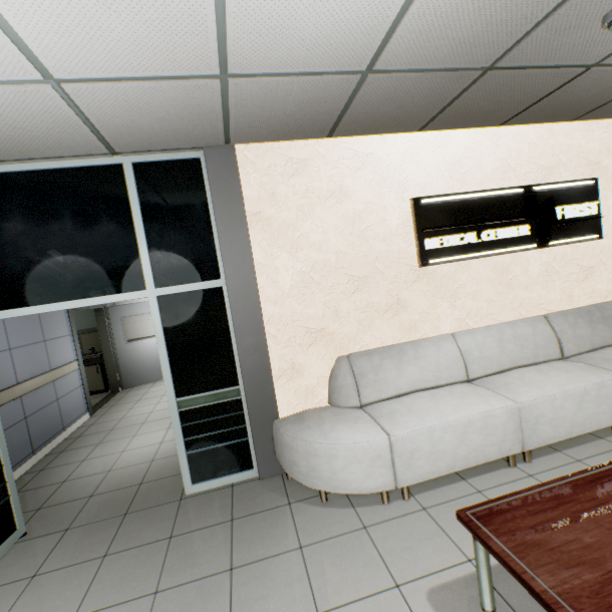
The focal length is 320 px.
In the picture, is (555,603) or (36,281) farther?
(36,281)

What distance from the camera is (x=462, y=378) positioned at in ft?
11.0

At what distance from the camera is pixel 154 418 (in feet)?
17.8

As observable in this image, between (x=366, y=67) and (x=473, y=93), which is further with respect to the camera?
(x=473, y=93)

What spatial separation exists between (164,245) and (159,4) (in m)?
1.87

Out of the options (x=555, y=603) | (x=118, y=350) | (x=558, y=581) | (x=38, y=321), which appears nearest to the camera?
(x=555, y=603)

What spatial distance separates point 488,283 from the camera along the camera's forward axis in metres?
3.75

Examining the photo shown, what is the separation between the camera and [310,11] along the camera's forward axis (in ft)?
5.59

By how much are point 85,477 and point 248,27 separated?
472 centimetres

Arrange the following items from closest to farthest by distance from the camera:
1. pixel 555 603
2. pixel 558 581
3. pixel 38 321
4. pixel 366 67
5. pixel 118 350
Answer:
pixel 555 603 < pixel 558 581 < pixel 366 67 < pixel 38 321 < pixel 118 350

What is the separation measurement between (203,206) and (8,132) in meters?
1.44

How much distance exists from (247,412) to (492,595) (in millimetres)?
2256

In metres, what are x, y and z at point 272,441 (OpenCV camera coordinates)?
(-0.34, 1.38, 3.24)

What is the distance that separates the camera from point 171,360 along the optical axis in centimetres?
310

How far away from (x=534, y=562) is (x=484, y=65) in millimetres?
3117

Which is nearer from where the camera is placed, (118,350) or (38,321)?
(38,321)

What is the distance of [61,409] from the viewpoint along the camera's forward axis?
5.22 metres

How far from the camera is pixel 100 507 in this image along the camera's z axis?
3144 mm

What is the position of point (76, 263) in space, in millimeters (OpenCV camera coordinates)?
(-2095, -388, 2896)

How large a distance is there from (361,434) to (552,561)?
53.1 inches

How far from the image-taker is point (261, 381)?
10.5 feet

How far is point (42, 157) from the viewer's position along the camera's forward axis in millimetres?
2706

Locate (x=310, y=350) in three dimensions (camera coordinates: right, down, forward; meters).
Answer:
(0.04, 0.46, 3.32)
